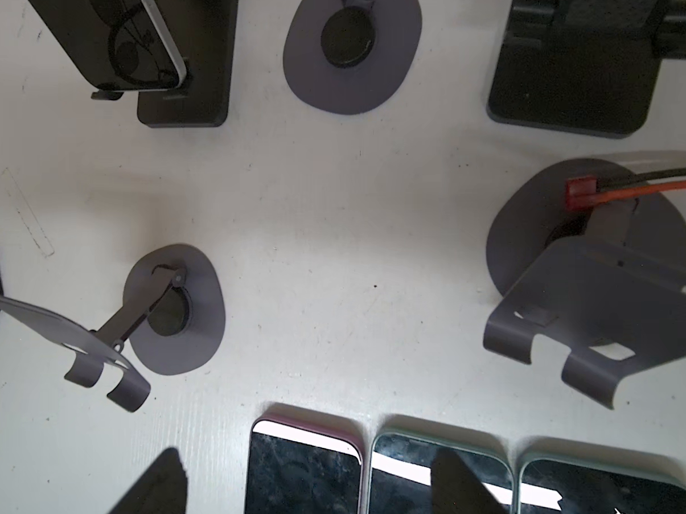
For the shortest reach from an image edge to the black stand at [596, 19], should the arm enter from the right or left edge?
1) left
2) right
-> 2
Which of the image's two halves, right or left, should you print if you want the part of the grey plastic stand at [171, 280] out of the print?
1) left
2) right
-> 2
